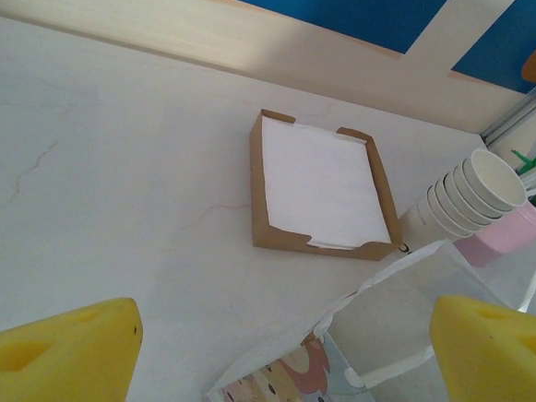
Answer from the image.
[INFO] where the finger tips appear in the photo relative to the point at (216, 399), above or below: above
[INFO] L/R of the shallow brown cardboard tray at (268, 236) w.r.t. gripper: left
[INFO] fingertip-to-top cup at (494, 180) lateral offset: right 26.4 cm
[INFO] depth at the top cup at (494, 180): 45.0 cm
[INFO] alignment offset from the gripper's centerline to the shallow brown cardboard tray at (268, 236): left 1.9 cm / down 18.9 cm
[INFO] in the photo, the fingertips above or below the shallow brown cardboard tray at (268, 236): below
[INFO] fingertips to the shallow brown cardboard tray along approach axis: 31.1 cm
